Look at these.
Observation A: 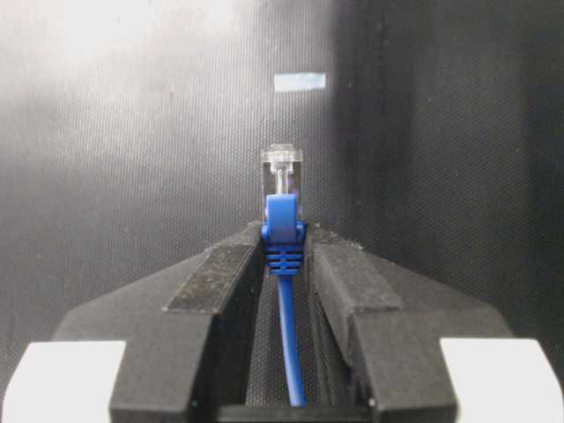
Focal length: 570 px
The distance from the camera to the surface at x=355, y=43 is 19.2 cm.
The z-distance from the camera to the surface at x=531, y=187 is 17.9 cm.
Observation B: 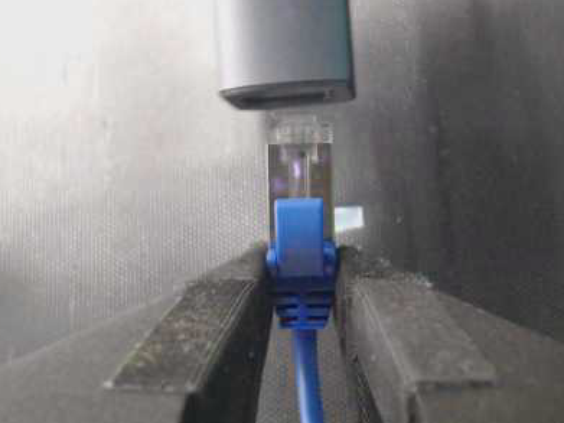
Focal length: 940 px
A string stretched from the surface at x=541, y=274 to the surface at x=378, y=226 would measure 3.7 cm.
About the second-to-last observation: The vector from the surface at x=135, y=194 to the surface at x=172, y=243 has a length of 2.1 cm.
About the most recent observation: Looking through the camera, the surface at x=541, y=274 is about 20.3 cm away.
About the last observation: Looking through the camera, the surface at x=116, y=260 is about 22.1 cm away.
